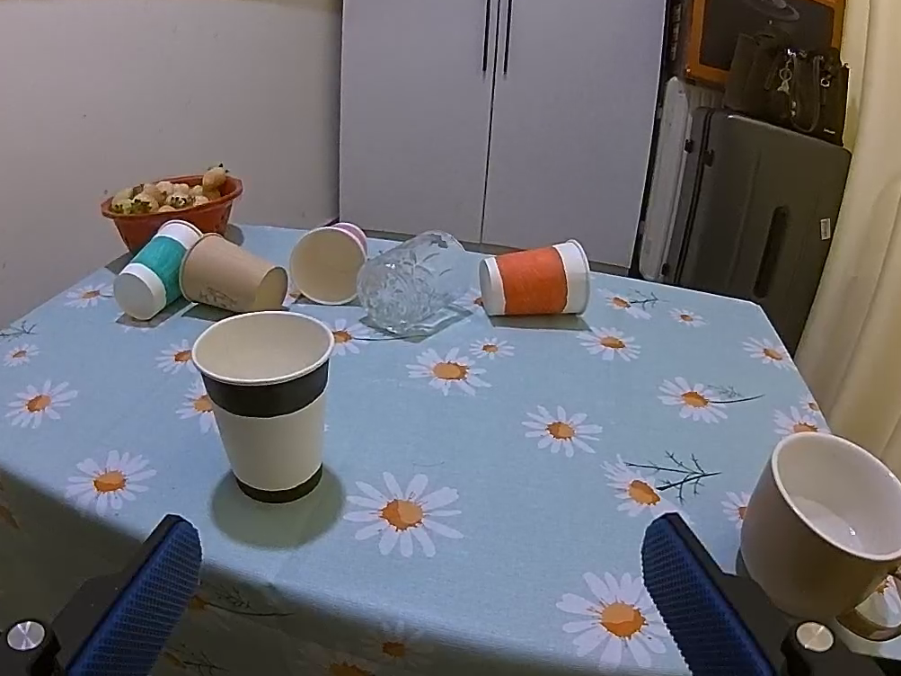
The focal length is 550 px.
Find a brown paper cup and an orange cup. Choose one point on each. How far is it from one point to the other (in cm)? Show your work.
Brown paper cup: at (222, 273), depth: about 47.1 cm
Orange cup: at (546, 281), depth: about 48.4 cm
Gap across the image: about 29.1 cm
Depth gap = 48.4 - 47.1 = 1.3 cm
Distance = sqrt(gap across the image^2 + depth gap^2) = sqrt(29.1^2 + 1.3^2) = 29.1 cm
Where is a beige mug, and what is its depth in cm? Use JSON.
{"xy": [835, 561], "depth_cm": 19.0}
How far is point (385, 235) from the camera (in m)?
1.86
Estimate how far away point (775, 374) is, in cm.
44.7
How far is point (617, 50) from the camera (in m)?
1.35
